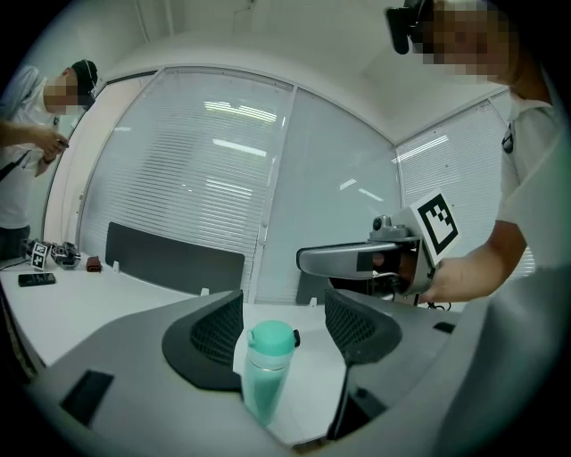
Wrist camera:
In this photo, of the spot at pixel (303, 264) and the spot at pixel (373, 168), the one closer to the camera is the spot at pixel (303, 264).
Checking the spot at pixel (293, 117) against the spot at pixel (359, 127), the one with less depth is the spot at pixel (293, 117).
Along the camera's viewing axis, the spot at pixel (398, 192) is 112.3 centimetres out.
The spot at pixel (364, 261) has a depth from the camera of 10.8 centimetres.
